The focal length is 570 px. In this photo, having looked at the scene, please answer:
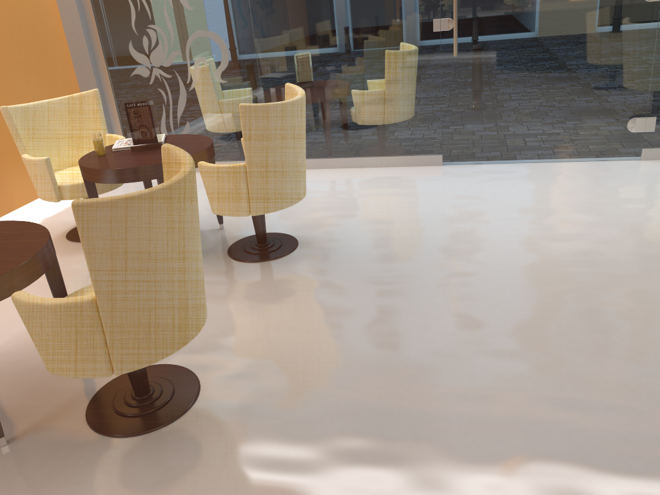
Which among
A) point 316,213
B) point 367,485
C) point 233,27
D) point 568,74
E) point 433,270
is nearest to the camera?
point 367,485

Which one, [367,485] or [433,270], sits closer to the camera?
[367,485]

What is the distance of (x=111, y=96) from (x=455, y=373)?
4.66 meters

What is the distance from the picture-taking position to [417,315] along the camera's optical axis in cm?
287

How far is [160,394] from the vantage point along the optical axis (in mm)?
2436

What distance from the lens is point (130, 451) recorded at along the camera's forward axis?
7.12 ft

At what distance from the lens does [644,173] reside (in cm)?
450

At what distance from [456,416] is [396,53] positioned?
357 centimetres

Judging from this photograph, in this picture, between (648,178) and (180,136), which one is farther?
(648,178)

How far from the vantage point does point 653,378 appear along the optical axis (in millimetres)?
2277

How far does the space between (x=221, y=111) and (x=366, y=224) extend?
7.31 feet

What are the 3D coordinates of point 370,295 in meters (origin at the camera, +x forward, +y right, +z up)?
(3.11, 0.22, -0.26)

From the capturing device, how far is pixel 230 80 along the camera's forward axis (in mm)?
5319

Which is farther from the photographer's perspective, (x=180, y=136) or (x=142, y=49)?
(x=142, y=49)

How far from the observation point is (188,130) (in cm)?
562

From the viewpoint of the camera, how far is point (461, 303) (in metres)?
2.94

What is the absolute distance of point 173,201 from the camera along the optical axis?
1.93m

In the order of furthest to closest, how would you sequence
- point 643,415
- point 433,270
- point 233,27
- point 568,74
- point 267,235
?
1. point 233,27
2. point 568,74
3. point 267,235
4. point 433,270
5. point 643,415

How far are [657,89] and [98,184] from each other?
172 inches

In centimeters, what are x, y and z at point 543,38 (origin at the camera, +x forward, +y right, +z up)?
(460, 172, 168)

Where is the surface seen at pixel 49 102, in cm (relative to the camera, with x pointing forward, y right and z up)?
(433, -212, 110)

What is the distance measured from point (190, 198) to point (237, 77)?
355 cm

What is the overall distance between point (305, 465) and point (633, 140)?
4140 mm
